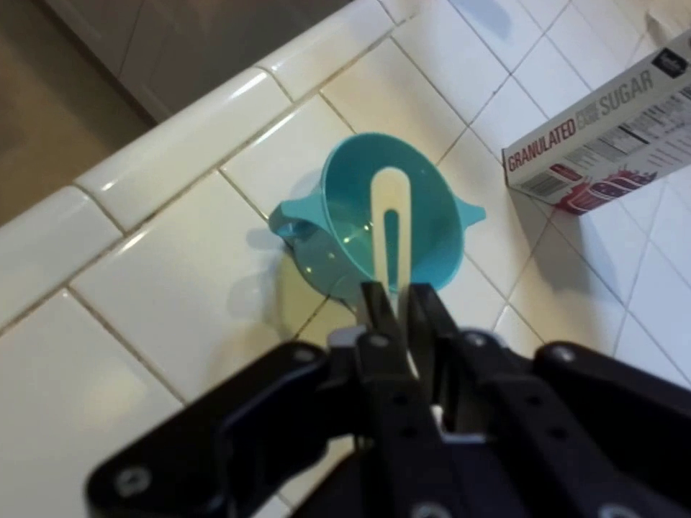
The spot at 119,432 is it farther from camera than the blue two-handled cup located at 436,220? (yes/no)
no
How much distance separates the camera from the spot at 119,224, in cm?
26.6
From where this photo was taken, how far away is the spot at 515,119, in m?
0.513
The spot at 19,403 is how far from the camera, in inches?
8.5
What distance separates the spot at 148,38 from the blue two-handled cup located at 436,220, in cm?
90.4
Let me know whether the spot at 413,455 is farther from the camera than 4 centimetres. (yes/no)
yes
